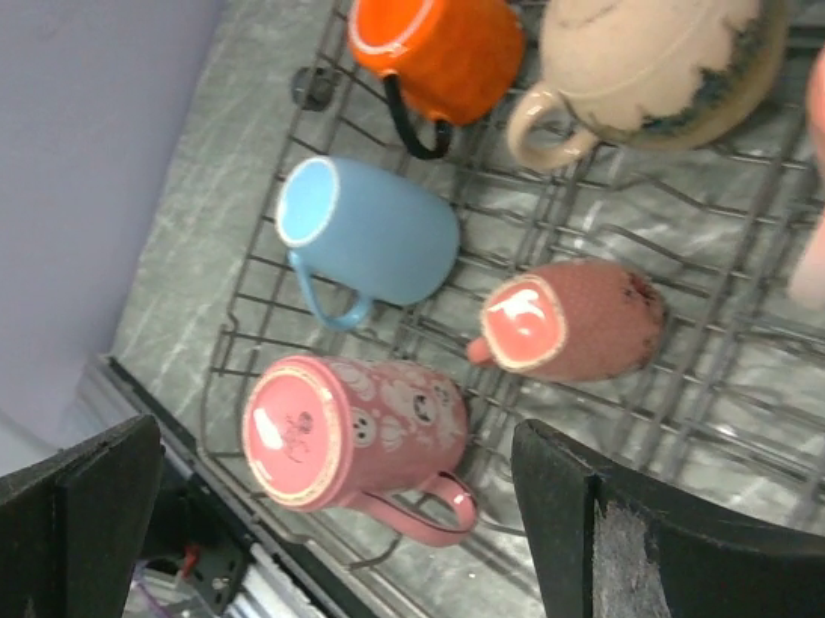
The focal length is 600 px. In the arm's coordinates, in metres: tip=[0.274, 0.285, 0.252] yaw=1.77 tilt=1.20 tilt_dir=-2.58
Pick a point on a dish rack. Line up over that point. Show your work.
Dish rack: pixel (724, 418)
Where the gripper would land: (638, 448)
Gap right in the image: about 0.041 m
Gap up in the image: about 0.015 m
Image right, in the arm's axes = (cos(yaw), sin(yaw)) = (cos(1.77), sin(1.77)) = (-0.198, 0.980)
Image up, in the arm's axes = (-sin(yaw), cos(yaw)) = (-0.980, -0.198)
Move = gap right * image right + gap up * image up = 0.041 * (-0.198, 0.980) + 0.015 * (-0.980, -0.198) = (-0.023, 0.037) m
New position = tip + move = (0.274, 0.285) + (-0.023, 0.037) = (0.251, 0.322) m
Distance to move = sqrt((-0.023)^2 + 0.037^2) = 0.044 m
Lined up before moving (within 0.02 m)? 0.044 >= 0.02, so no
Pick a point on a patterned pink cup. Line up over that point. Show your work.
Patterned pink cup: pixel (341, 433)
Where the gripper would land: (638, 448)
Gap right in the image: about -0.106 m
Gap up in the image: about 0.006 m
Image right, in the arm's axes = (cos(yaw), sin(yaw)) = (cos(1.77), sin(1.77)) = (-0.198, 0.980)
Image up, in the arm's axes = (-sin(yaw), cos(yaw)) = (-0.980, -0.198)
Move = gap right * image right + gap up * image up = -0.106 * (-0.198, 0.980) + 0.006 * (-0.980, -0.198) = (0.015, -0.105) m
New position = tip + move = (0.274, 0.285) + (0.015, -0.105) = (0.289, 0.180) m
Distance to move = sqrt(0.015^2 + (-0.105)^2) = 0.106 m
Lined up before moving (within 0.02 m)? 0.106 >= 0.02, so no
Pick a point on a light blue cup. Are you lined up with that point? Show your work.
Light blue cup: pixel (355, 225)
Where the gripper would land: (638, 448)
Gap right in the image: about -0.122 m
Gap up in the image: about 0.131 m
Image right, in the arm's axes = (cos(yaw), sin(yaw)) = (cos(1.77), sin(1.77)) = (-0.198, 0.980)
Image up, in the arm's axes = (-sin(yaw), cos(yaw)) = (-0.980, -0.198)
Move = gap right * image right + gap up * image up = -0.122 * (-0.198, 0.980) + 0.131 * (-0.980, -0.198) = (-0.104, -0.145) m
New position = tip + move = (0.274, 0.285) + (-0.104, -0.145) = (0.170, 0.140) m
Distance to move = sqrt((-0.104)^2 + (-0.145)^2) = 0.178 m
Lined up (within 0.02 m)? 0.178 >= 0.02, so no
